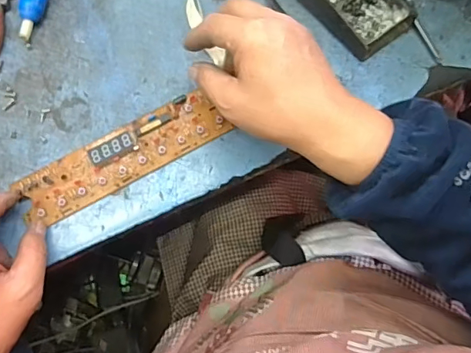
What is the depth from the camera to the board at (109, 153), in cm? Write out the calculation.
Edges: (31, 204), (216, 110)
Real span across the view ≈ 19.1 cm
Span in pixels = √((216 − 31)² + (204 − 110)²) = 208 px
Focal length ≈ 470 px
Depth = focal length × real span ÷ span in pixels = 470 × 19.1 ÷ 208 = 43.2 cm
